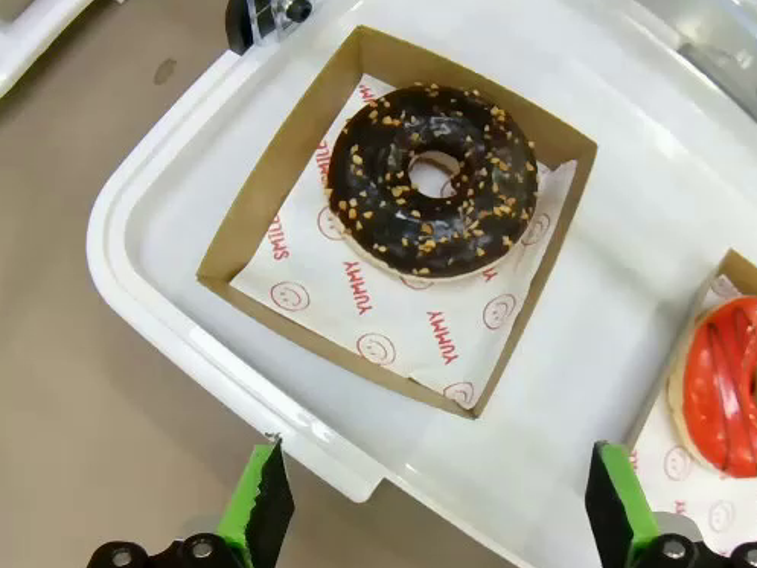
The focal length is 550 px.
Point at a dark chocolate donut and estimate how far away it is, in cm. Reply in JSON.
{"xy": [421, 235], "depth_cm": 21.9}
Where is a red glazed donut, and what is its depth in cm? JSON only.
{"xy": [742, 390], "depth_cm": 22.6}
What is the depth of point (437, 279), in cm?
23.8
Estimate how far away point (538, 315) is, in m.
0.26
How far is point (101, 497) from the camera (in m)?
0.22
